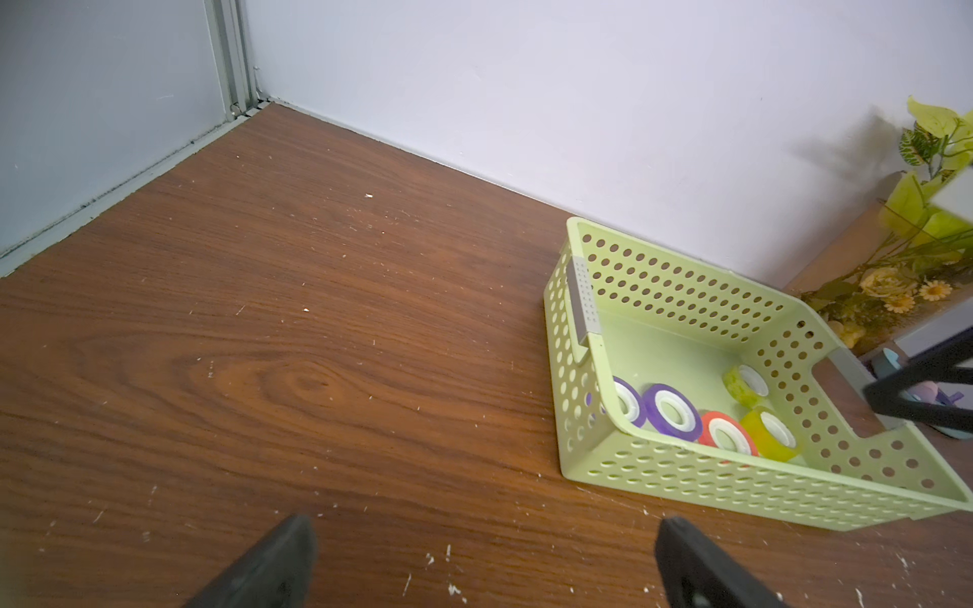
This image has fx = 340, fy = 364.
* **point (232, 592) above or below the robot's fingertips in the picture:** below
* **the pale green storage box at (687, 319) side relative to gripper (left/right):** right
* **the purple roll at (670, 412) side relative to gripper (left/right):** right
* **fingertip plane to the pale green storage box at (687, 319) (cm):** 29.1
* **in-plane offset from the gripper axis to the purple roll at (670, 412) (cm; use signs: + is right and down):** 16.6, 11.6
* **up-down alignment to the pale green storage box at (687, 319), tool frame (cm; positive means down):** 8.4
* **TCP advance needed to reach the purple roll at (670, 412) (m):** 0.179
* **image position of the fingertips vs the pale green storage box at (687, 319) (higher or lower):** lower
